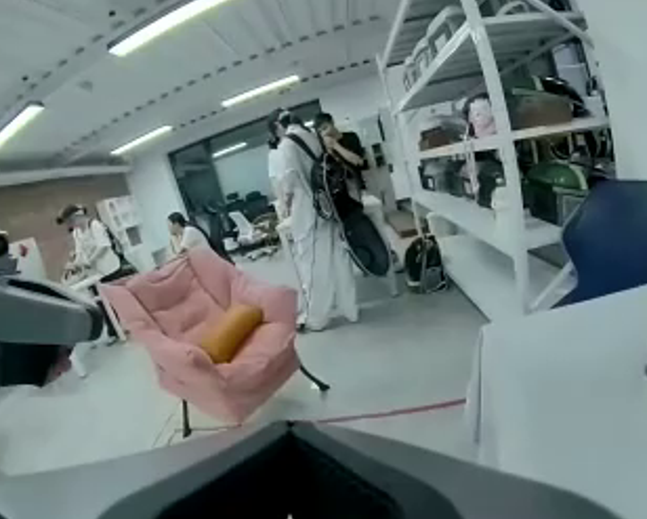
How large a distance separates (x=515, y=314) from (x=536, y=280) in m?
0.39

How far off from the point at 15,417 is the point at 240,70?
517.0 centimetres

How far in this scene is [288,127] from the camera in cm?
204.0

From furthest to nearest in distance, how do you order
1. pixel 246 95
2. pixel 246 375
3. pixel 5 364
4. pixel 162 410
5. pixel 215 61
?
1. pixel 246 95
2. pixel 215 61
3. pixel 162 410
4. pixel 246 375
5. pixel 5 364

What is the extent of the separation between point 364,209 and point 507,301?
3.586ft

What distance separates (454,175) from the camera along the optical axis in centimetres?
231.7

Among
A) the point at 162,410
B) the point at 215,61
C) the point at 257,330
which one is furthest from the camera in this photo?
the point at 215,61

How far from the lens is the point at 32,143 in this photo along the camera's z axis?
3.81 m

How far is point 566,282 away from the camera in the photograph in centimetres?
113.5

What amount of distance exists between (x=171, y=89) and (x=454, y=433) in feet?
17.65

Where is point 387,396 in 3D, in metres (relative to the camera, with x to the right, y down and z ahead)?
(0.325, 0.674, 1.495)

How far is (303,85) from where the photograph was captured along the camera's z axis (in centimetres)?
491.8

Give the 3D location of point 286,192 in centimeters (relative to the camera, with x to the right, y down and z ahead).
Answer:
(-24.4, -45.5, 211.5)

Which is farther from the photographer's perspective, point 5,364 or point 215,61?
point 215,61

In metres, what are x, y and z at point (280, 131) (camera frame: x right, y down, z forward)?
(-0.283, -0.873, 2.076)

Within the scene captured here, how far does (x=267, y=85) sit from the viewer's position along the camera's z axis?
4.49 metres

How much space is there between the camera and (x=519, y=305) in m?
1.21

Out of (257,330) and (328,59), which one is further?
(328,59)

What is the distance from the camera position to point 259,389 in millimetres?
1230

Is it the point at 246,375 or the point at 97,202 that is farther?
the point at 97,202

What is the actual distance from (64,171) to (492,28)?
6.17 metres

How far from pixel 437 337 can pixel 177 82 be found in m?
4.77

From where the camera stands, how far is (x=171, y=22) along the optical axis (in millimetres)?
2054
